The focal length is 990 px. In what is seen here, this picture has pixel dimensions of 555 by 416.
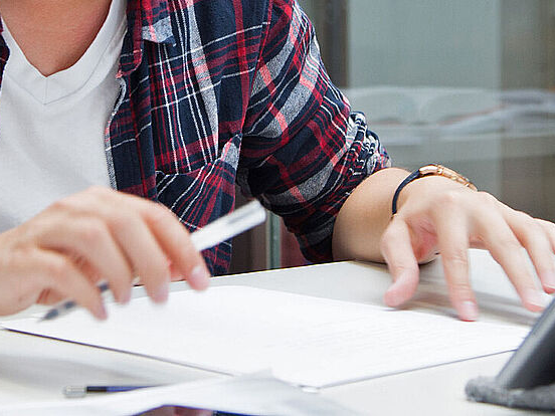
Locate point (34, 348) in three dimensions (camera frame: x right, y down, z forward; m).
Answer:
(-0.14, 0.08, 0.59)

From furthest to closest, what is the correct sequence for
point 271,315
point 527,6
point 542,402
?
point 527,6
point 271,315
point 542,402

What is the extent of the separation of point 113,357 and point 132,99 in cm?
47

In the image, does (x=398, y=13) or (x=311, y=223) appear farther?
(x=398, y=13)

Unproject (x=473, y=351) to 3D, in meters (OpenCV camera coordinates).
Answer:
(0.11, 0.08, 0.56)

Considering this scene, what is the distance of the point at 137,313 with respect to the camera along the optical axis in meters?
0.69

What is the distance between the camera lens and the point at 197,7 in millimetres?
1051

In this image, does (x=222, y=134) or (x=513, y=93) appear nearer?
(x=222, y=134)

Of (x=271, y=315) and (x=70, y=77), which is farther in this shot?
(x=70, y=77)

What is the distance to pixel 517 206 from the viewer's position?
285cm

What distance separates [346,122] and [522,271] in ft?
1.58

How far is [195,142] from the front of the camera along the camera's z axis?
3.43 ft

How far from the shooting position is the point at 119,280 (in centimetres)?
47

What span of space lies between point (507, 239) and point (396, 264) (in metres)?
0.09

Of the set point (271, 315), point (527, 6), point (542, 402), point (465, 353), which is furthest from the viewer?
point (527, 6)

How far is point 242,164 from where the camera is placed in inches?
46.3

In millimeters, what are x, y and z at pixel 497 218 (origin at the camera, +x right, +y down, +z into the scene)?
(167, 8, 740)

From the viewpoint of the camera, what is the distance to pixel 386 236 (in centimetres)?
79

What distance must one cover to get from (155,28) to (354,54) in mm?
1946

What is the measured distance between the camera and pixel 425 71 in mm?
2886

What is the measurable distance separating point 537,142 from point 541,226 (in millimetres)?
2105

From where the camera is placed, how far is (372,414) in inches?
17.3

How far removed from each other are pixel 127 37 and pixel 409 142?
6.43 feet
